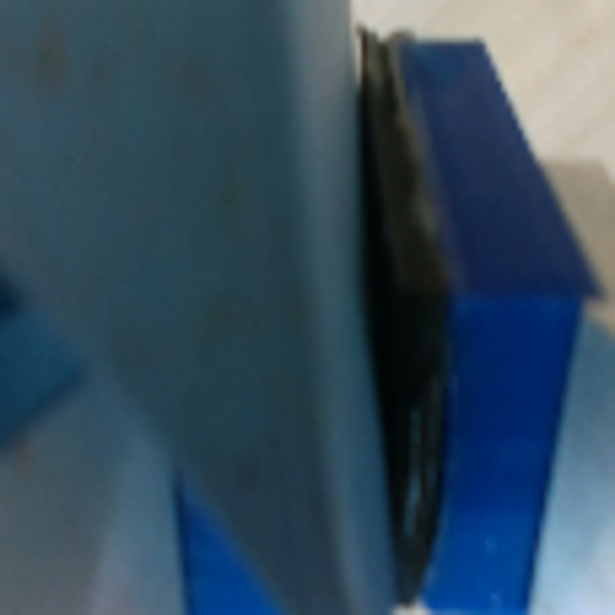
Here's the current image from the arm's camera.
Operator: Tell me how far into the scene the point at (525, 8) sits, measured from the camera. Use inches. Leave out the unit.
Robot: 10.2
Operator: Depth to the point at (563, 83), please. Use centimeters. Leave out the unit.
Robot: 27.6
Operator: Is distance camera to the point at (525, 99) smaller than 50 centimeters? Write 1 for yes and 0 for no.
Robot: 1
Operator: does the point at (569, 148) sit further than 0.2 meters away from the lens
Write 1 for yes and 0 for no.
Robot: 1
